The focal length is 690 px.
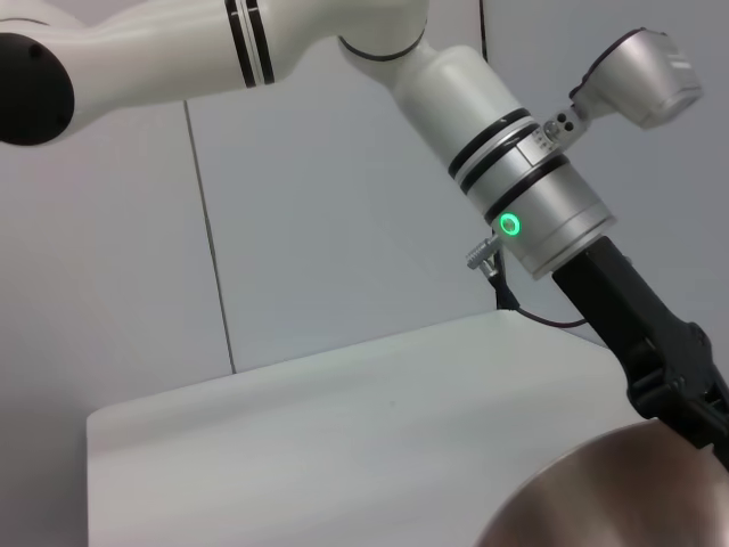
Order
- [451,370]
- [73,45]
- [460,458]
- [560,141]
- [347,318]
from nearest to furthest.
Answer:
[73,45] → [560,141] → [460,458] → [451,370] → [347,318]

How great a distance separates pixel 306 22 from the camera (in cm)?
40.6

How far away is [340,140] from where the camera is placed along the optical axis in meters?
0.88

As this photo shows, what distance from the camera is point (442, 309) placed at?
1.00 meters

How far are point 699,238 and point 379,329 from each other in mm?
441

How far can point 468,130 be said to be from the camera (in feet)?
1.41

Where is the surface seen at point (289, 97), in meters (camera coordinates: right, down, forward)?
(-0.100, -0.216, 0.842)

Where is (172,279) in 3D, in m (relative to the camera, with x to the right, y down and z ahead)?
(-0.244, 0.006, 0.846)

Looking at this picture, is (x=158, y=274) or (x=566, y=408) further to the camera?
(x=158, y=274)

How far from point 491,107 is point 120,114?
0.51m

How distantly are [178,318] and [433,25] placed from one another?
1.612ft

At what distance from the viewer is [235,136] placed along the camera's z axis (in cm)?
83.1

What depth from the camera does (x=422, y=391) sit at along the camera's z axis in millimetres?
790

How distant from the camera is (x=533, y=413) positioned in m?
0.71

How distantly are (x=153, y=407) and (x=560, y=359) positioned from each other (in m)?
0.49

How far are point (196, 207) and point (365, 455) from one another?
37.0cm

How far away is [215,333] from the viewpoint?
0.88 meters

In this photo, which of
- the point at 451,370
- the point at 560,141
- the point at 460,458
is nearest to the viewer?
the point at 560,141

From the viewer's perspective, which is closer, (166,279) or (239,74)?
(239,74)

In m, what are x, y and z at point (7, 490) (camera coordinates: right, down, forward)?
(-0.434, 0.257, 0.827)

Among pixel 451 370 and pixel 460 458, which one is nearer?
pixel 460 458

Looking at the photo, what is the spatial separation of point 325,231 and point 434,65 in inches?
18.92

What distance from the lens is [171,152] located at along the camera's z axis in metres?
0.81
